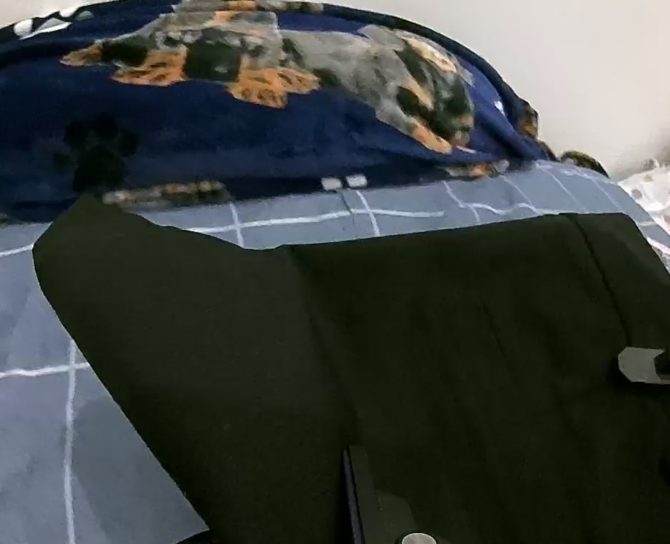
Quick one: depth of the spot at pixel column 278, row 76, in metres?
Its depth is about 0.373 metres.
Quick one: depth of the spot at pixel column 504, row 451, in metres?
Its depth is about 0.149 metres.
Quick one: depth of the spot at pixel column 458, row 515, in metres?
Its depth is about 0.131 metres.
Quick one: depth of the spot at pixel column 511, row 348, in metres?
Its depth is about 0.176 metres.
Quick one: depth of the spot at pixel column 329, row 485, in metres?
Its depth is about 0.102 metres.
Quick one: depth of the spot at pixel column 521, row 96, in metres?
Its depth is about 0.680 metres.
